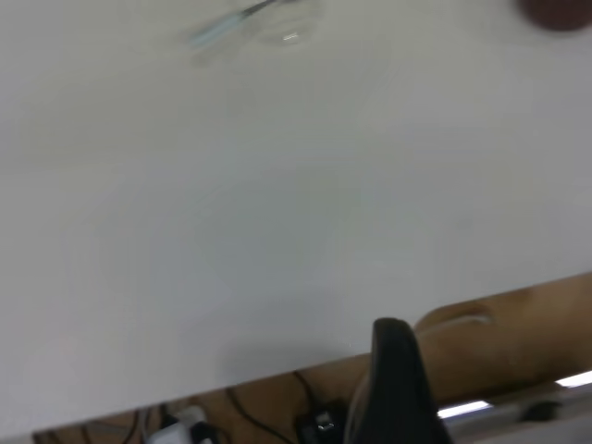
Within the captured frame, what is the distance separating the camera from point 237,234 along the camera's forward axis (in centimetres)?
52.7

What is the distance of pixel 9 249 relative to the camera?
20.80 inches

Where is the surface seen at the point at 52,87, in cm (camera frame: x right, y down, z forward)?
(-24.0, -13.6, 55.0)

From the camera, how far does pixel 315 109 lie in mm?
543

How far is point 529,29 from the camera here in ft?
1.80

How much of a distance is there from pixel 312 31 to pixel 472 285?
285 mm

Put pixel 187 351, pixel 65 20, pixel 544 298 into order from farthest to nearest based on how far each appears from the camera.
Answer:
pixel 544 298 → pixel 65 20 → pixel 187 351

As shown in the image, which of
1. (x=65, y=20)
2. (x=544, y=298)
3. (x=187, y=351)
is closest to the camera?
(x=187, y=351)

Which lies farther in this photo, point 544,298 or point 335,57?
point 544,298

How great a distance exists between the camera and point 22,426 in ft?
1.66

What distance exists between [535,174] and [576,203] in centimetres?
4.6

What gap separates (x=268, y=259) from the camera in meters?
0.52

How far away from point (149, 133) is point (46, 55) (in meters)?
0.13

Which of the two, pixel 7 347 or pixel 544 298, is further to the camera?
pixel 544 298

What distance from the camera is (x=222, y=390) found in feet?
1.67

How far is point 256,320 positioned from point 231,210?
105mm

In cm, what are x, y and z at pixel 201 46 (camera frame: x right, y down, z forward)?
(-9.8, -17.7, 55.4)

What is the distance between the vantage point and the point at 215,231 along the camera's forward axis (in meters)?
0.53

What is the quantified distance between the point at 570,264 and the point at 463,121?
16.2cm

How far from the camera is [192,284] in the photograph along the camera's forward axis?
521 millimetres

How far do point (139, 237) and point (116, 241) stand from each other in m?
0.02

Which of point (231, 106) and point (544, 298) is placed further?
point (544, 298)

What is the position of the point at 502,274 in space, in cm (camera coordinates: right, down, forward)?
(18.1, 4.1, 51.4)
